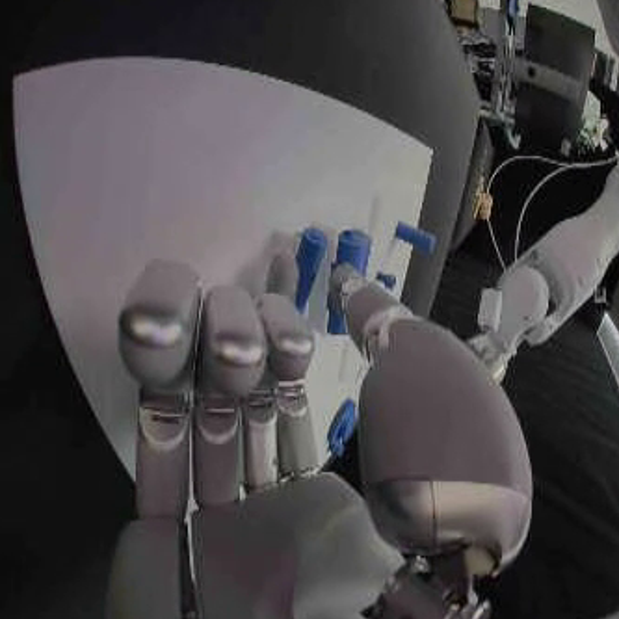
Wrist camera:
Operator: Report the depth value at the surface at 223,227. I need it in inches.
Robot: Somewhere near 4.4 inches.
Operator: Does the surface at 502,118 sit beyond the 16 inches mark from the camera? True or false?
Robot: true
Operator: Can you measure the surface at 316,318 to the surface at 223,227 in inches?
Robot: It comes to 4.1 inches.
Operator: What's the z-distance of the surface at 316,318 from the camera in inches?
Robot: Maybe 7.7 inches.
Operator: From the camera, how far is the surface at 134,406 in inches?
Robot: Close to 4.0 inches.
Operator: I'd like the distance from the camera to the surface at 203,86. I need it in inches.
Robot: Approximately 3.2 inches.
